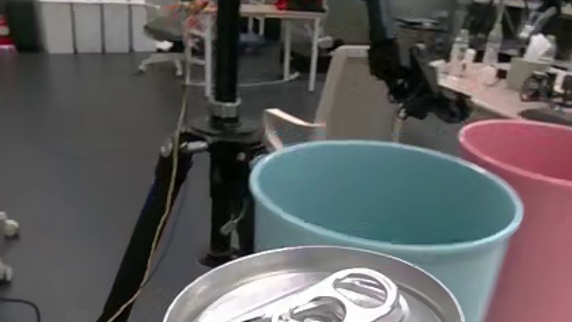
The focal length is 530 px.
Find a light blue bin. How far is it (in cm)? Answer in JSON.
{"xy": [458, 224], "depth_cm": 37.9}
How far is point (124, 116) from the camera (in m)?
3.968
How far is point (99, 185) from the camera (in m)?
2.836
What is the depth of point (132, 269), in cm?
75.3
